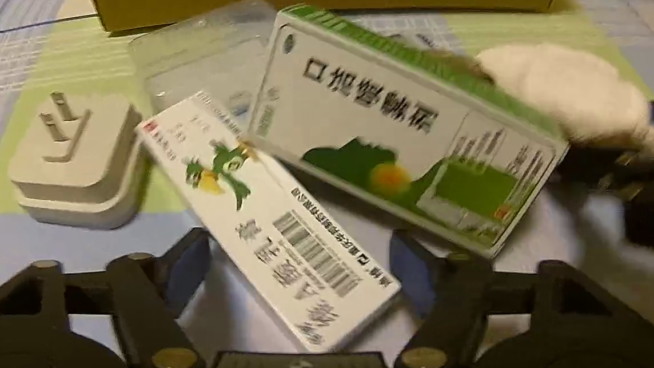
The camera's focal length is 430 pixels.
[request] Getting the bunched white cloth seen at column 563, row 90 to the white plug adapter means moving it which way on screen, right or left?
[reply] Left.
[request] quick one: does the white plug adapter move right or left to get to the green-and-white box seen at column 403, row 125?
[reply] Right.
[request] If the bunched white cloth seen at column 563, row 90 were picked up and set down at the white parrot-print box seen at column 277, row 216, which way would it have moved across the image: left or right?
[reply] Left.
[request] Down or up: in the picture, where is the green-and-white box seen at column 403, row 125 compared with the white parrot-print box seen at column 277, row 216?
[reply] Up.
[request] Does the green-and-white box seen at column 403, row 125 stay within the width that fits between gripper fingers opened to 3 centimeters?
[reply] No.
